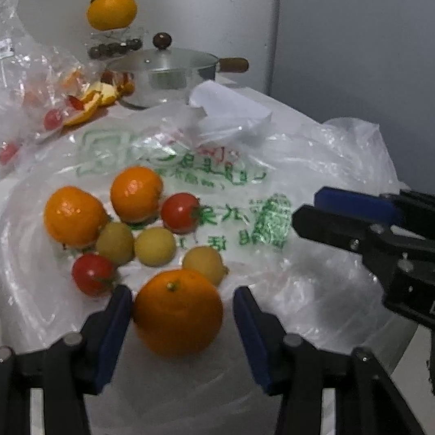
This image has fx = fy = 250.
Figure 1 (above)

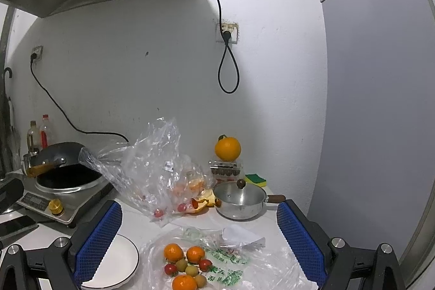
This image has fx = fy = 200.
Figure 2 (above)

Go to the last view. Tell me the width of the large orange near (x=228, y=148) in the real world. 9.7 centimeters.
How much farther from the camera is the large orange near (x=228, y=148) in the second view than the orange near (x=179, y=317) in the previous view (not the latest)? 59.7 centimeters.
